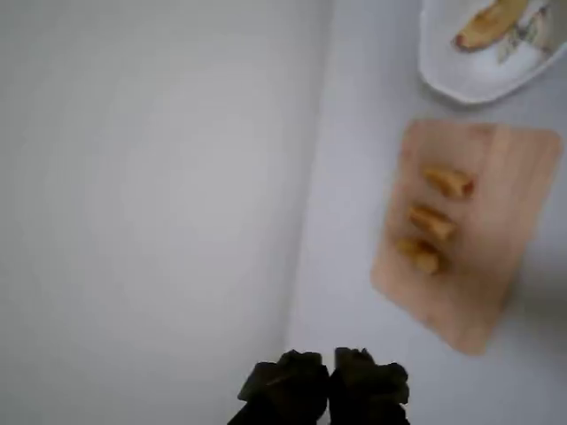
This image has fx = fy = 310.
Q: Tell me the width of the board at pixel [510, 161] in the real world.
(1) 13.8 cm (2) 6.7 cm (3) 19.9 cm (4) 9.6 cm
A: (1) 13.8 cm
Q: I'd like the real length of the board at pixel [510, 161], please.
(1) 41.2 cm (2) 11.1 cm (3) 5.8 cm (4) 21.4 cm
A: (4) 21.4 cm
